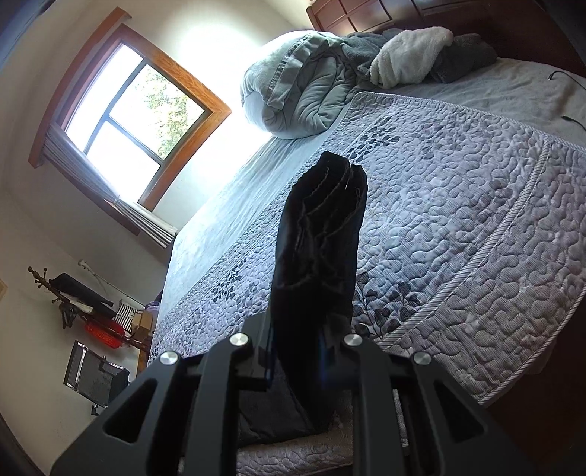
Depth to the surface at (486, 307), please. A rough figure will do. Around 0.2 m.
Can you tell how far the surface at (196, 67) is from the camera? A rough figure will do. Its depth is about 1.5 m.
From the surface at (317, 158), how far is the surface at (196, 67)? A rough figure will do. Estimated: 1.8 m.
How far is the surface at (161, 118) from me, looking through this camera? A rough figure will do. I'd say 1.7 m.
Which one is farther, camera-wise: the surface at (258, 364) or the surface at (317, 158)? That's the surface at (317, 158).
